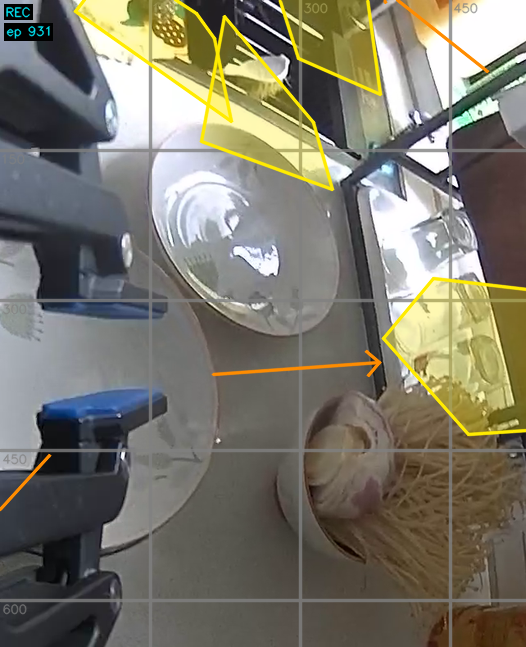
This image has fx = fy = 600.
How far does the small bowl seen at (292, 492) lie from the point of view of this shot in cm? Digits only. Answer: 36.9
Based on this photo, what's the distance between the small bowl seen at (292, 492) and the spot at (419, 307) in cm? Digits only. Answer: 28.8
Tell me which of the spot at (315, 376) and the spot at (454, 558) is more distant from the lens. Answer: spot at (315, 376)
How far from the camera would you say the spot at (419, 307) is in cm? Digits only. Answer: 59.0
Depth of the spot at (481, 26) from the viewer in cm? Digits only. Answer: 79.5
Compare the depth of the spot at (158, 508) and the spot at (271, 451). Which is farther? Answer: spot at (271, 451)
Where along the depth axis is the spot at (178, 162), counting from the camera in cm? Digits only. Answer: 46.0
